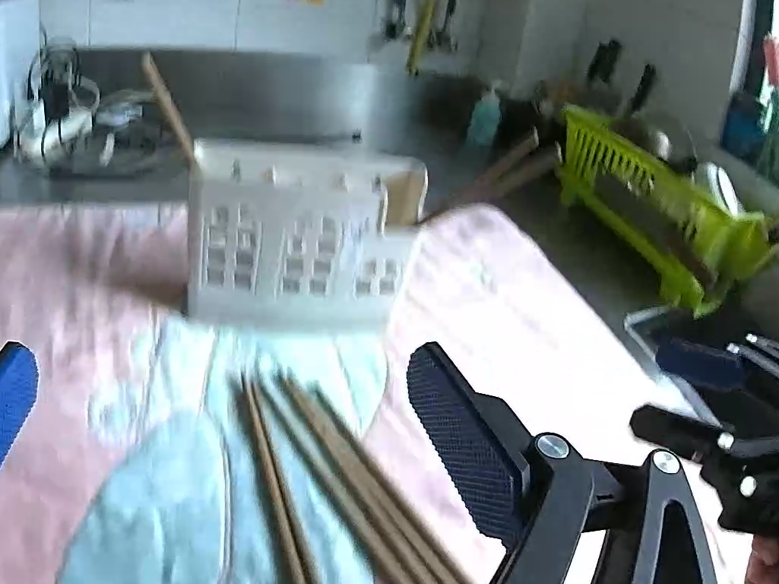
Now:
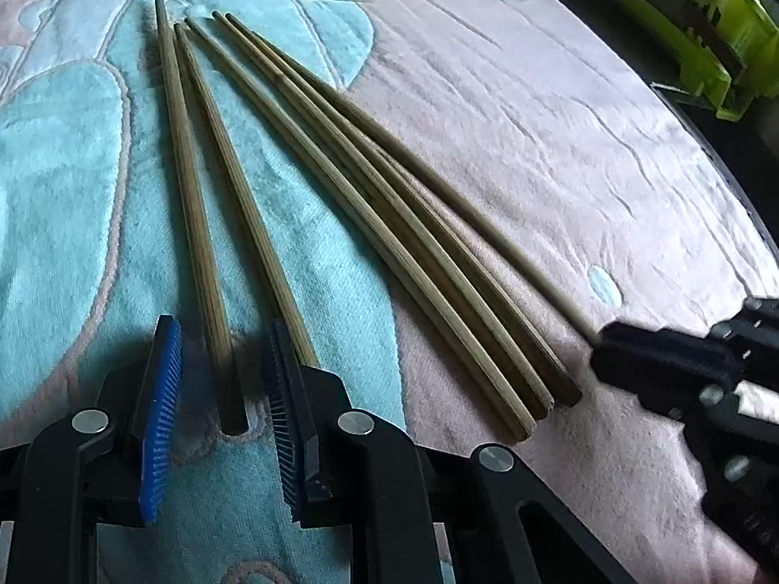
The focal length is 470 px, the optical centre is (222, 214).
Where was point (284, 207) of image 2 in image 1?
[319, 526]
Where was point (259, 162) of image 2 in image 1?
[305, 497]
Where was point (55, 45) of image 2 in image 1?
[166, 390]
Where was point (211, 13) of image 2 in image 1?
[275, 369]
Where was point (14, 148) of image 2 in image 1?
[158, 486]
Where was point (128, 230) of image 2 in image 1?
[234, 539]
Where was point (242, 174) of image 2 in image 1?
[296, 509]
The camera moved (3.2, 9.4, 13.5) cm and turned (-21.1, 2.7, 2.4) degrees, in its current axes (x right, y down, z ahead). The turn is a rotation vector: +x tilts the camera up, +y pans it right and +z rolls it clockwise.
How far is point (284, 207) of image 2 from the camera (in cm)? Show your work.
In image 1: (319, 526)
Lens distortion: too large to triangulate
Estimated depth ≈ 15.9 cm
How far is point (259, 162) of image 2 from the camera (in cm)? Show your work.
In image 1: (305, 497)
Lens distortion: too large to triangulate
Estimated depth ≈ 17.3 cm
